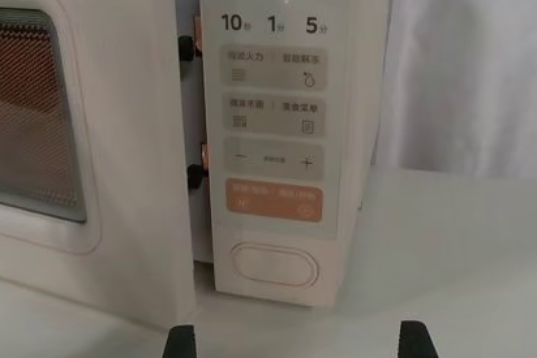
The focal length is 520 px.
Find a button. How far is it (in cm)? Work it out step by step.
Pixel: (274, 264)
Endpoints: (232, 259), (318, 271)
Apparent size = √((318 − 232)² + (271 − 259)²) = 87 px
Physical size ≈ 5.5 cm
Depth = focal length × physical size / apparent size = 520 × 5.5 / 87 = 32.9 cm
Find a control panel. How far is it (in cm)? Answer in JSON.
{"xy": [276, 87], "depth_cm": 27.6}
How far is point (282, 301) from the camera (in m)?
0.355
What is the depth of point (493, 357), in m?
0.310
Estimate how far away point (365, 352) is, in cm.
31.4
